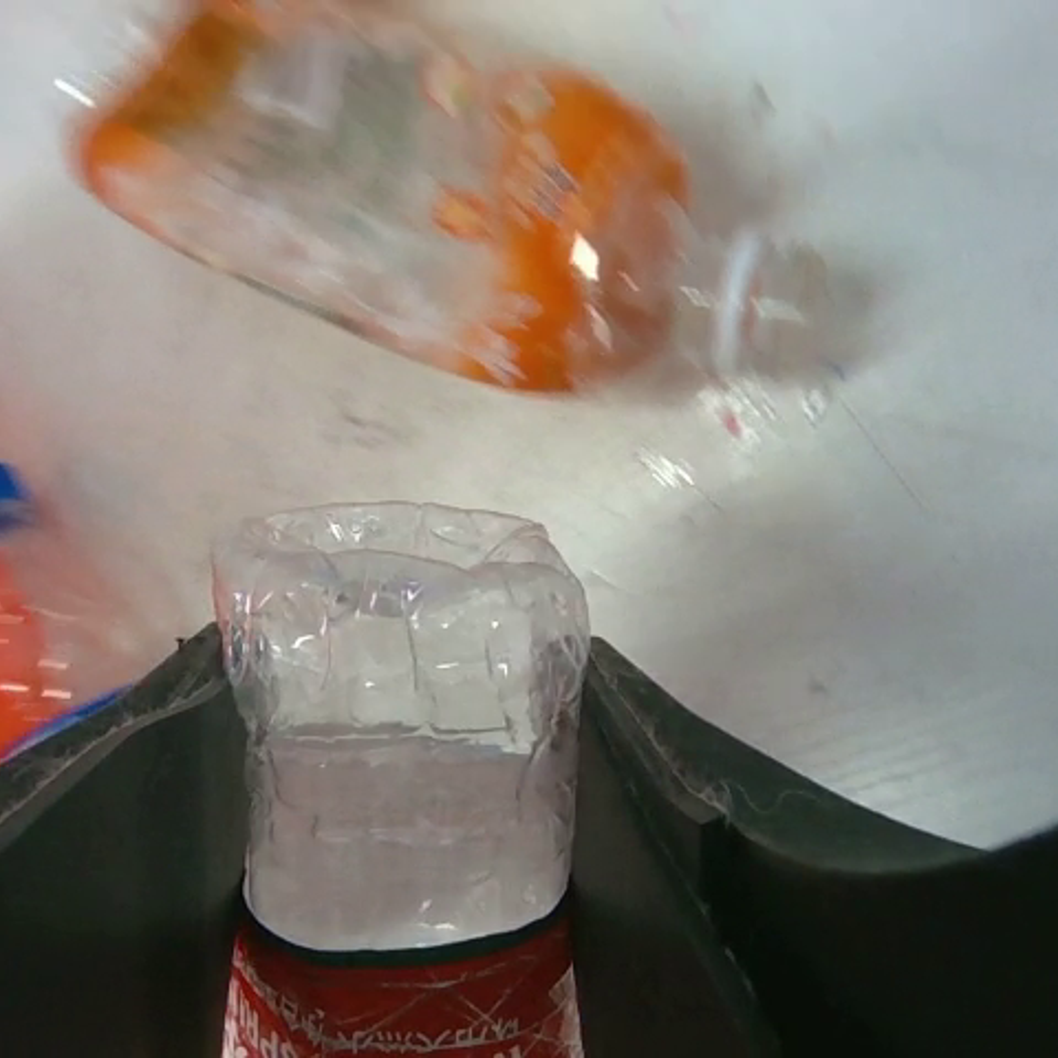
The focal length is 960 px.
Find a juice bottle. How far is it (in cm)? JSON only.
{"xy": [441, 192], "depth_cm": 22.2}
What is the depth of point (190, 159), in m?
0.260
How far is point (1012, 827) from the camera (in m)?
0.209
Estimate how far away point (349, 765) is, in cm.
11.4
